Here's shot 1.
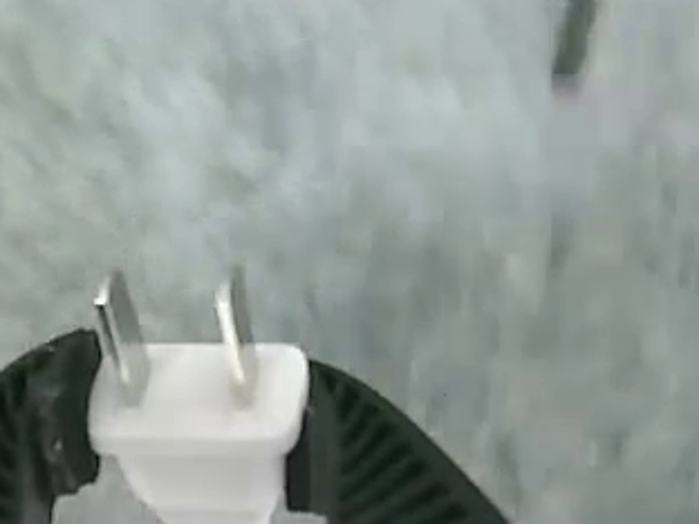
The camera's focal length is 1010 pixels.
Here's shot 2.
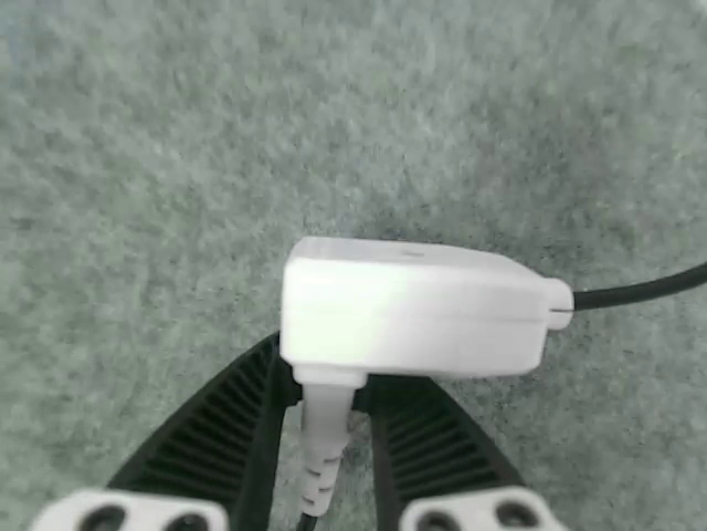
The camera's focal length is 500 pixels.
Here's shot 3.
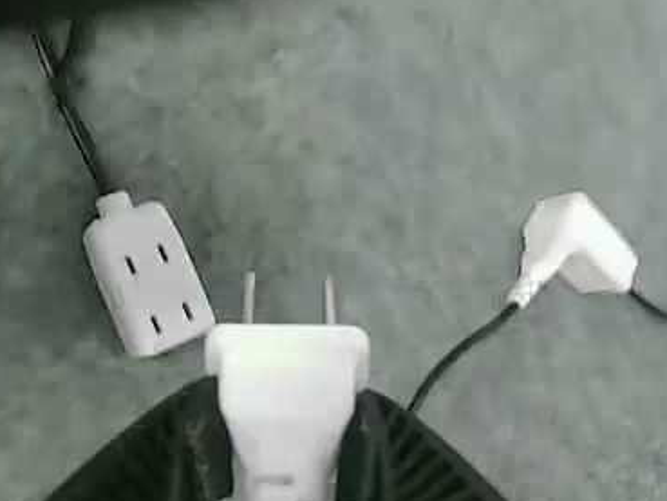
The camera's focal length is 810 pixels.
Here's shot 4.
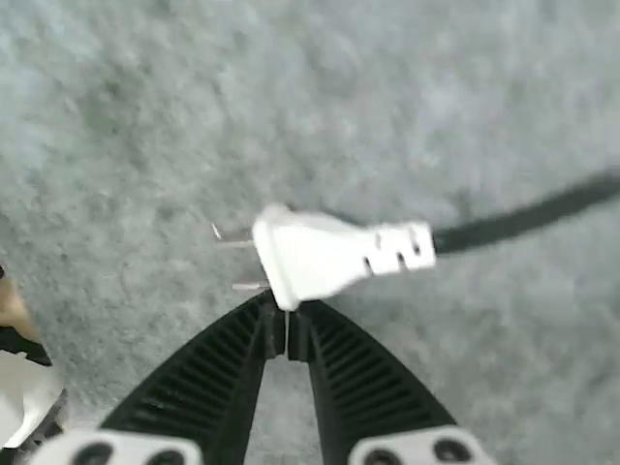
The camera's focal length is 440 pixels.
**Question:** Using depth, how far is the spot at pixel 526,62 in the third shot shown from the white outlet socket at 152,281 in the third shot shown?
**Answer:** 22.0 cm

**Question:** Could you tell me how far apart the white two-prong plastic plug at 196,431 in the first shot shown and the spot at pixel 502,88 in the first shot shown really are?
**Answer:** 6.9 cm

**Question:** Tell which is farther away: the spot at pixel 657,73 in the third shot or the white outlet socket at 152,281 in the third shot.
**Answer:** The spot at pixel 657,73 in the third shot

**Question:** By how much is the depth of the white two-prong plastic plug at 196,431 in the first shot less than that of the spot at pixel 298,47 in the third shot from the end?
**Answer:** 3.4 cm

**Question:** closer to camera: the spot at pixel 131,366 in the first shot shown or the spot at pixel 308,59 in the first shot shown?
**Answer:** The spot at pixel 131,366 in the first shot shown

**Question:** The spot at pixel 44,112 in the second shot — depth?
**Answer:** 13.5 cm

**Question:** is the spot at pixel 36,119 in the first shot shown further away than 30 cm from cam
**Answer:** No

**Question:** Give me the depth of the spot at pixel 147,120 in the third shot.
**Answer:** 30.7 cm

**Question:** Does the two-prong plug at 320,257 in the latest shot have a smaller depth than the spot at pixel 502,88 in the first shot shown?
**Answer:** Yes

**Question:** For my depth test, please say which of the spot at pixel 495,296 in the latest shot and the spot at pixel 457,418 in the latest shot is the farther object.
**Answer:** The spot at pixel 457,418 in the latest shot

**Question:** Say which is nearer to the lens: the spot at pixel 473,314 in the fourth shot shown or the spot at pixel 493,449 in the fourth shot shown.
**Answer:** The spot at pixel 473,314 in the fourth shot shown

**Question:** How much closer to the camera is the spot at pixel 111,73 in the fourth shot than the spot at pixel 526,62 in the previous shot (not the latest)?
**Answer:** 29.2 cm

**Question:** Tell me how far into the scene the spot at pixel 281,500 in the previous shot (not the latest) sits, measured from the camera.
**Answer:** 11.9 cm

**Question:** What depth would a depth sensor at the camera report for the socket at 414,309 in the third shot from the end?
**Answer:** 8.9 cm

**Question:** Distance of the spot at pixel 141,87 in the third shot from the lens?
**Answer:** 30.8 cm

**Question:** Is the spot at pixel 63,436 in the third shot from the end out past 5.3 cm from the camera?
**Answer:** Yes

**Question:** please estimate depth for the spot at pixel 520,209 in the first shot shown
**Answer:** 15.9 cm

